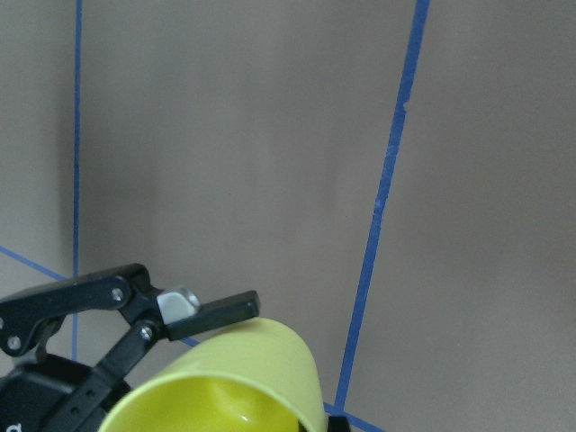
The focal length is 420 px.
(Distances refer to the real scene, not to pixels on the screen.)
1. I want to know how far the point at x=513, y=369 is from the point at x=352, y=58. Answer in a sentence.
It comes to 0.28 m.
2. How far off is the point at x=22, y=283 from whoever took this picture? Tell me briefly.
0.65 m or so.
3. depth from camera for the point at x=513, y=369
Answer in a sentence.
It's 0.32 m away.
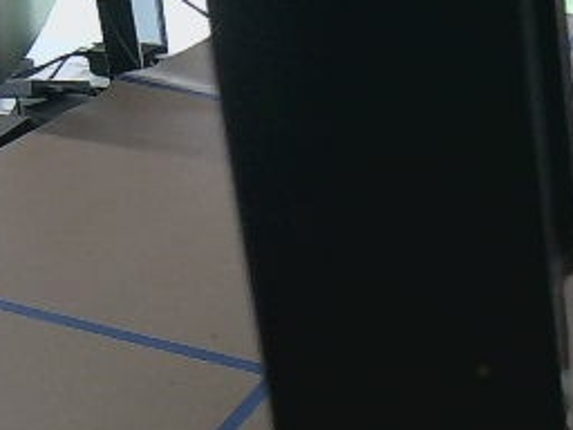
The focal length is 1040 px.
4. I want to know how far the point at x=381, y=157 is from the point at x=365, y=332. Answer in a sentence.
It comes to 0.02 m.
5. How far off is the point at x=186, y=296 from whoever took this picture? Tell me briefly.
0.70 m or so.
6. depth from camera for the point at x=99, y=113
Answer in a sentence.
It's 1.02 m away.
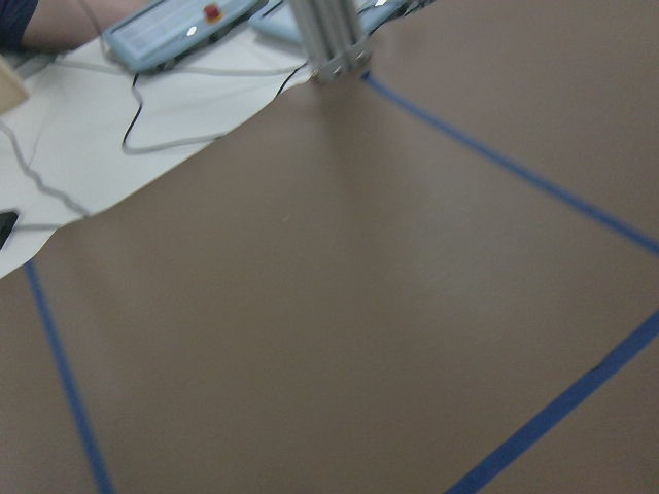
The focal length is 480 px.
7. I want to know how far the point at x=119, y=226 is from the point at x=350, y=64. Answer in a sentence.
It comes to 0.31 m.
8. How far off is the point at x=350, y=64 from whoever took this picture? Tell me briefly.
0.55 m or so.
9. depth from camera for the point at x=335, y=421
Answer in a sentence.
It's 0.32 m away.
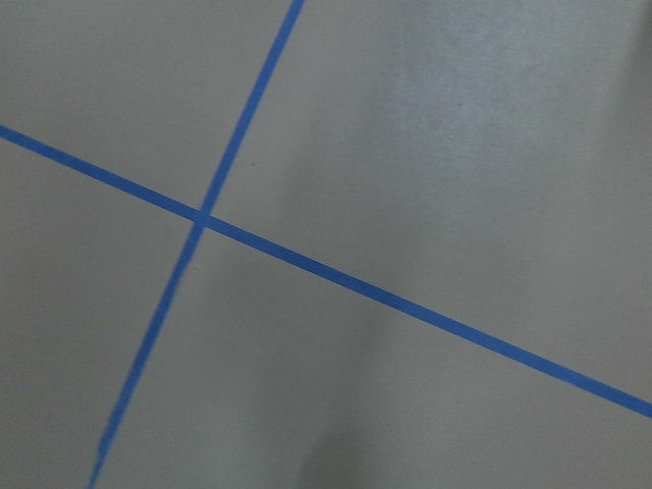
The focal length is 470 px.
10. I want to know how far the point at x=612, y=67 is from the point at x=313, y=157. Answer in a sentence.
It comes to 0.25 m.
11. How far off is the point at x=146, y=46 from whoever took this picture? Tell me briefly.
0.40 m or so.
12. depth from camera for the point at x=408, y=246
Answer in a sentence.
It's 0.37 m away.
